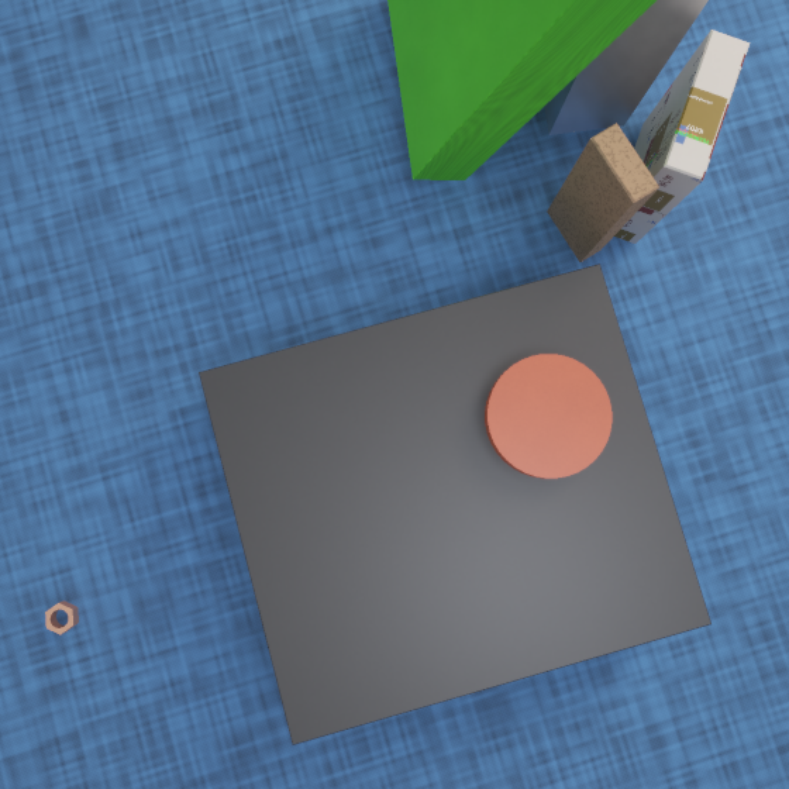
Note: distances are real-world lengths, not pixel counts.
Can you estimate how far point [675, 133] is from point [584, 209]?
53 mm
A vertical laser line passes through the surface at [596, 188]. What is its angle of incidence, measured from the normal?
90 deg
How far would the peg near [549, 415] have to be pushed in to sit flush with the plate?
10 mm
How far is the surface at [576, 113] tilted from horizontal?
90 deg
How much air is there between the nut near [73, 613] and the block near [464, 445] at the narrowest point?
94 mm
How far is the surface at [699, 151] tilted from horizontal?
0 deg
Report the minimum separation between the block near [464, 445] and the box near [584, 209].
16 mm
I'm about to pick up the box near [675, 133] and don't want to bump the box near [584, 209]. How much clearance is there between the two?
7 mm
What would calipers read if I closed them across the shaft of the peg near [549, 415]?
52 mm
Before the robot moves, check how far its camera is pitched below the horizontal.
84 deg
